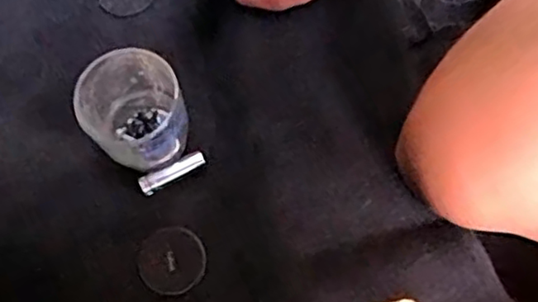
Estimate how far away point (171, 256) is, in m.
0.568
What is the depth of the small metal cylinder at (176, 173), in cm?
60.1
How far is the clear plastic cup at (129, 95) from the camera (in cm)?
57.5
